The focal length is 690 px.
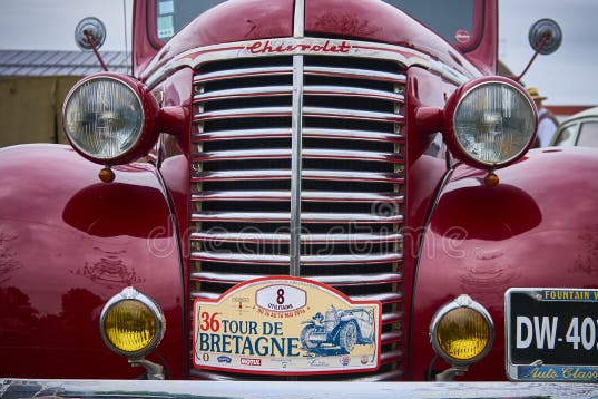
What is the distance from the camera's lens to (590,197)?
2.05 m

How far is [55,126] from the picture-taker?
6638mm

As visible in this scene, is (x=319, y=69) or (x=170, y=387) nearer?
(x=170, y=387)

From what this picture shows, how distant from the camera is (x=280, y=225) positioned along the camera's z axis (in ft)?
6.82

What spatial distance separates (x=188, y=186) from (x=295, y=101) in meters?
0.44

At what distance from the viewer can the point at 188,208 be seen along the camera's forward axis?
2177 millimetres

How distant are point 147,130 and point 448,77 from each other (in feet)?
3.76

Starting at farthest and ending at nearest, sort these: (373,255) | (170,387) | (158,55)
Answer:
(158,55), (373,255), (170,387)

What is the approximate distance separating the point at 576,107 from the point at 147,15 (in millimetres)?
28960

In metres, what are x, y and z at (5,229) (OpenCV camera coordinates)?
(-0.85, 0.09, 2.03)

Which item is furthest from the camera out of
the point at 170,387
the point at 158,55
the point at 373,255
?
the point at 158,55

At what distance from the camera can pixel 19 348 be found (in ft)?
6.40

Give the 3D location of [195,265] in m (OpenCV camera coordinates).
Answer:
(-0.31, 0.20, 2.11)

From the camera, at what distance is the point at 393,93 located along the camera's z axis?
2235 mm

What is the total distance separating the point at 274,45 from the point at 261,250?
0.64 meters

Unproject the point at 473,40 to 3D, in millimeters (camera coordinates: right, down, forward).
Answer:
(942, -853, 3755)

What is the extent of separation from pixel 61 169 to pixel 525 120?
1.44 meters

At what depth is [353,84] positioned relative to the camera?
2194mm

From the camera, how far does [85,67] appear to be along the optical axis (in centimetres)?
2559

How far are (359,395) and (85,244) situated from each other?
0.90 metres

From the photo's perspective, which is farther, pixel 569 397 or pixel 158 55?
pixel 158 55

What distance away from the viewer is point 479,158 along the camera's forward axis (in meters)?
2.07

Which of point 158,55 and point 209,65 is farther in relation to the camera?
point 158,55
